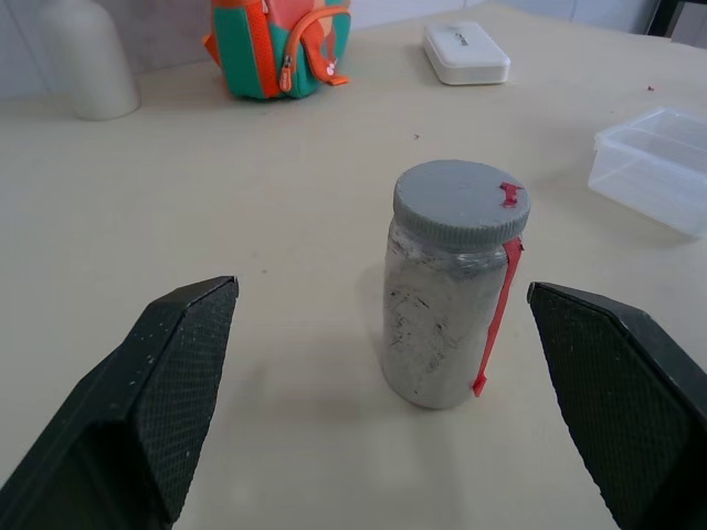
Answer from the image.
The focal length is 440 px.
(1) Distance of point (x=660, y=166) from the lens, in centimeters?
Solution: Estimated at 30.2 centimeters.
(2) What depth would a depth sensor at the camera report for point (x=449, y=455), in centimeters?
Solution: Around 18.7 centimeters.
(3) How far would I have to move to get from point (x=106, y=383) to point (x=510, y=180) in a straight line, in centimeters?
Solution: I'd say 14.8 centimeters.
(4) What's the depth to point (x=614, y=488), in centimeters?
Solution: About 7.0 centimeters.
